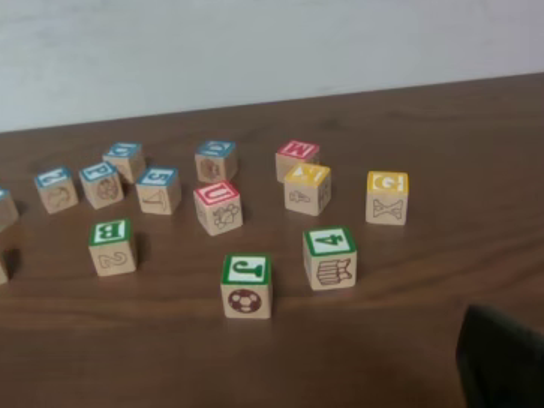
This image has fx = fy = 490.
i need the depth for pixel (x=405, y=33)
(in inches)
23.5 in

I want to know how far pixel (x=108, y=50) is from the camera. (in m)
0.561 m

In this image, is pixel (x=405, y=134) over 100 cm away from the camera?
nope

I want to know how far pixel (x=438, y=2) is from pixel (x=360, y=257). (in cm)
36.6 cm

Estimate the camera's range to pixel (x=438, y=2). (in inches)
22.9 in

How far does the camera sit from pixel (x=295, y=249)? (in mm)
382 mm

